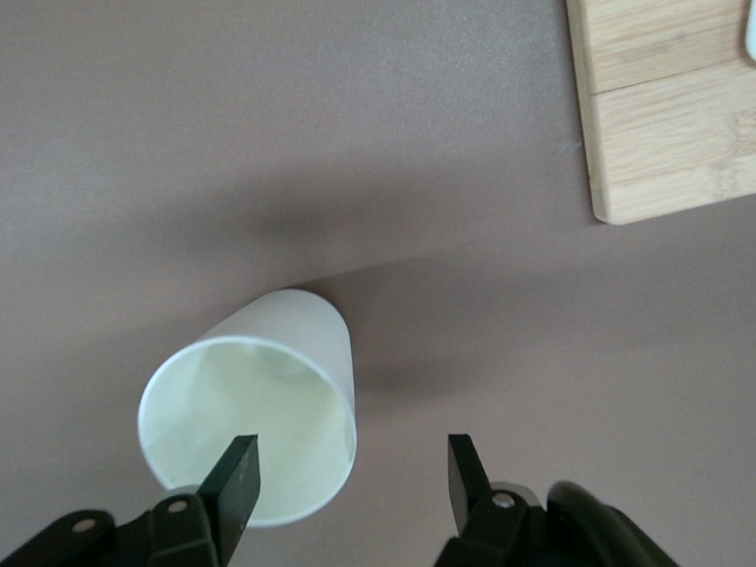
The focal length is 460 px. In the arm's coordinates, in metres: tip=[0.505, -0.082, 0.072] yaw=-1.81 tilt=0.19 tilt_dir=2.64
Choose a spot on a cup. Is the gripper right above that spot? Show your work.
Cup: pixel (268, 372)
Where the gripper would land: (350, 448)
Error right in the picture ≈ -0.049 m
Error up in the picture ≈ -0.004 m
Picture right, in the arm's axes = (cos(yaw), sin(yaw)) = (cos(-1.81), sin(-1.81)) = (-0.237, -0.972)
Picture up, in the arm's axes = (-sin(yaw), cos(yaw)) = (0.972, -0.237)
Move = error right × picture right + error up × picture up = -0.049 × (-0.237, -0.972) + (-0.004) × (0.972, -0.237) = (0.008, 0.049) m
New position = tip + move = (0.505, -0.082) + (0.008, 0.049) = (0.513, -0.033) m
Distance to move = √(0.008² + 0.049²) = 0.050 m
Lined up (within 0.02 m)? 0.050 ≥ 0.02, so no
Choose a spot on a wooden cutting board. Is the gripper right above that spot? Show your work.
Wooden cutting board: pixel (665, 70)
Where the gripper would land: (350, 448)
Error right in the picture ≈ 0.121 m
Error up in the picture ≈ 0.132 m
Picture right, in the arm's axes = (cos(yaw), sin(yaw)) = (cos(-1.81), sin(-1.81)) = (-0.237, -0.972)
Picture up, in the arm's axes = (-sin(yaw), cos(yaw)) = (0.972, -0.237)
Move = error right × picture right + error up × picture up = 0.121 × (-0.237, -0.972) + 0.132 × (0.972, -0.237) = (0.100, -0.149) m
New position = tip + move = (0.505, -0.082) + (0.100, -0.149) = (0.605, -0.231) m
Distance to move = √(0.100² + (-0.149)²) = 0.179 m
Lined up (within 0.02 m)? 0.179 ≥ 0.02, so no
